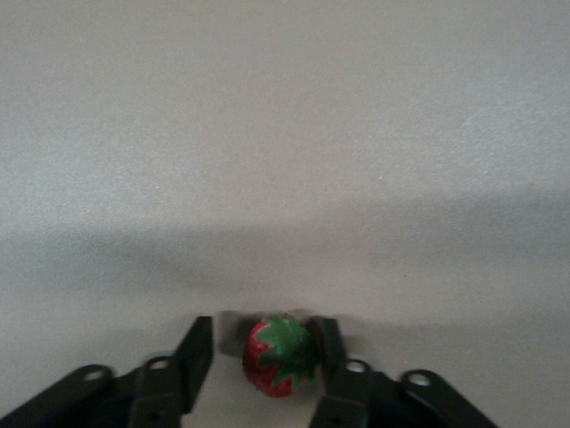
> Estimate depth: the small red strawberry at (280, 360). Tell me briefly.
The depth of the small red strawberry at (280, 360) is 131 mm.
> Before I do anything, I need to know how wide the small red strawberry at (280, 360) is. Tell me briefly.
The small red strawberry at (280, 360) has a width of 31 mm.
